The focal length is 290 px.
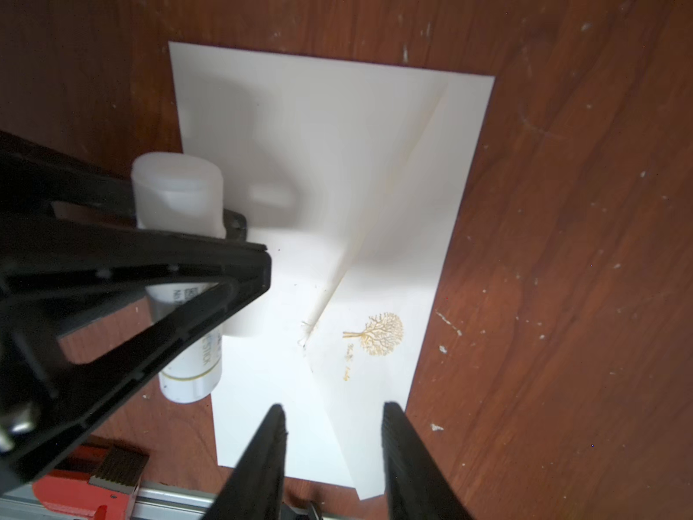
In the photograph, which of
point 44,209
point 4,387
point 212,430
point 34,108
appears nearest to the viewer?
point 4,387

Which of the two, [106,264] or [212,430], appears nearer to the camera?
[106,264]

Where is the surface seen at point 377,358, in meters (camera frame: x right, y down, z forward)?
(0.015, 0.047, 0.151)

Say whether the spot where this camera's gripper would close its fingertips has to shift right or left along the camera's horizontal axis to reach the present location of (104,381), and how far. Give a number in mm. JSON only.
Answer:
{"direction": "left", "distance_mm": 63}

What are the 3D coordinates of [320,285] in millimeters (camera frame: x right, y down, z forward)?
(-12, 11, 133)

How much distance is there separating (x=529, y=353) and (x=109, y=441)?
0.260 meters

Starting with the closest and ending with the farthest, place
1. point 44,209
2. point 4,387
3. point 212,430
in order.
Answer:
point 4,387, point 44,209, point 212,430

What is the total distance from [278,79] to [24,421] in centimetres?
11.3

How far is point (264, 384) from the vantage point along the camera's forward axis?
6.35 inches

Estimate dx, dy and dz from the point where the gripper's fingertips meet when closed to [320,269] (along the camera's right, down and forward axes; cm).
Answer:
(-0.7, -4.5, 3.4)

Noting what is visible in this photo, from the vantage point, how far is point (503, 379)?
158 millimetres

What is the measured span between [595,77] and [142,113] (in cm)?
15.9

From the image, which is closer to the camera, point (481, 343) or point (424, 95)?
point (424, 95)

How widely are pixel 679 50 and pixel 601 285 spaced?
81mm

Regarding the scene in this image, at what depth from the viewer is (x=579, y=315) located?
0.458 ft

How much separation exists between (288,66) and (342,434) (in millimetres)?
179

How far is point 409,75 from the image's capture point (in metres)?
0.099

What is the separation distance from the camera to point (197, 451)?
19.1 cm

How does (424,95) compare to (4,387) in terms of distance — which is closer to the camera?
(4,387)

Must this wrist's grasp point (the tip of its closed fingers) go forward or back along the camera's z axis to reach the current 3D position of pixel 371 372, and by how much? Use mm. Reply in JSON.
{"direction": "forward", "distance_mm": 60}

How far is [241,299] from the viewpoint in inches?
3.94

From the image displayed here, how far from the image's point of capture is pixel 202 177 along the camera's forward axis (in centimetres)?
8.1

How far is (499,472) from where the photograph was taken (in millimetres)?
192

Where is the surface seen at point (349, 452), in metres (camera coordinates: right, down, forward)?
(0.001, 0.111, 0.183)

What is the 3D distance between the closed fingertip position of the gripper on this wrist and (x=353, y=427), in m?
0.090

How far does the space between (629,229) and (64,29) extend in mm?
220

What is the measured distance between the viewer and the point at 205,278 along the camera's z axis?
84 mm
